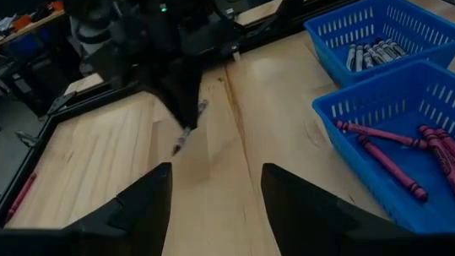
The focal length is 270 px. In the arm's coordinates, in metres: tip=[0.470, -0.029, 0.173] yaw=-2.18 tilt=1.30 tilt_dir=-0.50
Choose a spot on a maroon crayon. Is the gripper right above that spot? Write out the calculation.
Maroon crayon: pixel (408, 182)
Spot straight below the gripper: below the picture
Gap right in the picture ≈ 0.123 m
Gap up in the picture ≈ 0.084 m
Picture right, in the arm's axes = (cos(yaw), sin(yaw)) = (cos(-2.18), sin(-2.18)) = (-0.572, -0.820)
Picture up, in the arm's axes = (-sin(yaw), cos(yaw)) = (0.820, -0.572)
Move = gap right * picture right + gap up * picture up = 0.123 * (-0.572, -0.820) + 0.084 * (0.820, -0.572) = (-0.001, -0.149) m
Target = tip + move = (0.470, -0.029) + (-0.001, -0.149) = (0.469, -0.178) m
Length of the move = sqrt((-0.001)^2 + (-0.149)^2) = 0.149 m
Lined up (within 0.02 m)? 0.149 >= 0.02, so no
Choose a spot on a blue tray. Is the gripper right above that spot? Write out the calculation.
Blue tray: pixel (409, 97)
Spot straight below the gripper: below the picture
Gap right in the picture ≈ 0.172 m
Gap up in the picture ≈ 0.168 m
Picture right, in the arm's axes = (cos(yaw), sin(yaw)) = (cos(-2.18), sin(-2.18)) = (-0.572, -0.820)
Picture up, in the arm's axes = (-sin(yaw), cos(yaw)) = (0.820, -0.572)
Move = gap right * picture right + gap up * picture up = 0.172 * (-0.572, -0.820) + 0.168 * (0.820, -0.572) = (0.039, -0.237) m
Target = tip + move = (0.470, -0.029) + (0.039, -0.237) = (0.509, -0.266) m
Length of the move = sqrt(0.039^2 + (-0.237)^2) = 0.240 m
Lined up (within 0.02 m)? 0.240 >= 0.02, so no
